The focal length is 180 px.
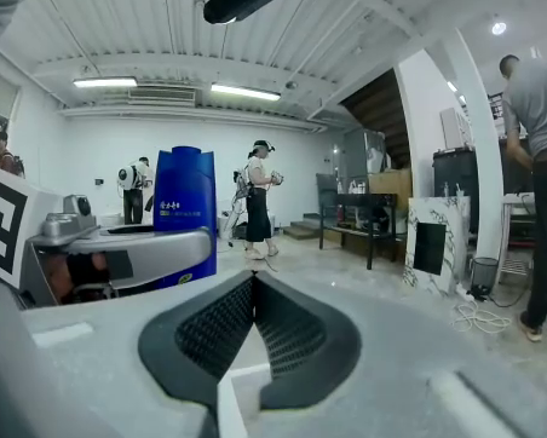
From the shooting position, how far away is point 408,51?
1.383 m

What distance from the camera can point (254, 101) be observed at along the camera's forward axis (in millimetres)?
3256

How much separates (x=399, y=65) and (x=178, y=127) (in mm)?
4057

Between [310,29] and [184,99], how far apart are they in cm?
235.5

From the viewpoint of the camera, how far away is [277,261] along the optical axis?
2277mm

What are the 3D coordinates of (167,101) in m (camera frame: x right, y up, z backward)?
(-1.911, 2.068, -2.514)

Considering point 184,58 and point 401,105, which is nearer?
point 184,58

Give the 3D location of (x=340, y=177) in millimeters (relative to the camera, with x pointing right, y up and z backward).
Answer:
(1789, 1054, -4625)

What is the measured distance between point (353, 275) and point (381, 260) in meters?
0.595

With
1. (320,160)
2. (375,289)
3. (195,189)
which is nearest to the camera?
(195,189)

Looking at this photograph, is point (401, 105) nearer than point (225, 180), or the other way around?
point (401, 105)

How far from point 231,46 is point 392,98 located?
106.02 inches

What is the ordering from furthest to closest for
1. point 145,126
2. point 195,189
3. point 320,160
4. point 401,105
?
point 320,160 → point 145,126 → point 401,105 → point 195,189

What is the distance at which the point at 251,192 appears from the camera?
2115mm

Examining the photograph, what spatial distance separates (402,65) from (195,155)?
3.129 metres

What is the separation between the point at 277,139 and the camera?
395.4 centimetres

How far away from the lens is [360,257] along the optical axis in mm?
2333

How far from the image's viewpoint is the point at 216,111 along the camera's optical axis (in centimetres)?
303.4

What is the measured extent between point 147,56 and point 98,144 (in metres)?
2.287

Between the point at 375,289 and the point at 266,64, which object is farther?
the point at 266,64

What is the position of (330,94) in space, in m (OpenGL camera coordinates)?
(1.072, 2.135, -2.699)

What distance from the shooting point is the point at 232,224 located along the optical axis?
3.278 metres

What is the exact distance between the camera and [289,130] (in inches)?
158.97
